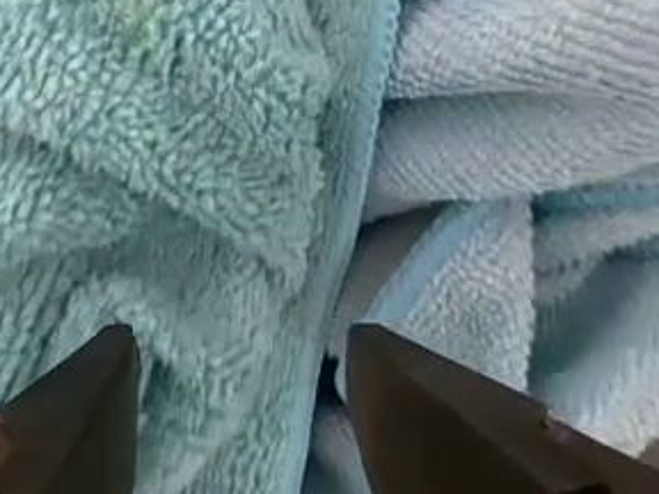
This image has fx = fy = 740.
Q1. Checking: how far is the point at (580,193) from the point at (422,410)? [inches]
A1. 2.7 in

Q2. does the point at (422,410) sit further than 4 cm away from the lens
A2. Yes

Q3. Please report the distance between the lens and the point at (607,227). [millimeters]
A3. 139 mm

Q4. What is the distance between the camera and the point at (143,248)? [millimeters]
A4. 125 mm

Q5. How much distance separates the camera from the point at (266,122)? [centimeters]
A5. 11.8 cm

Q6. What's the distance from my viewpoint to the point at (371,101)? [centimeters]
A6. 12.3 cm

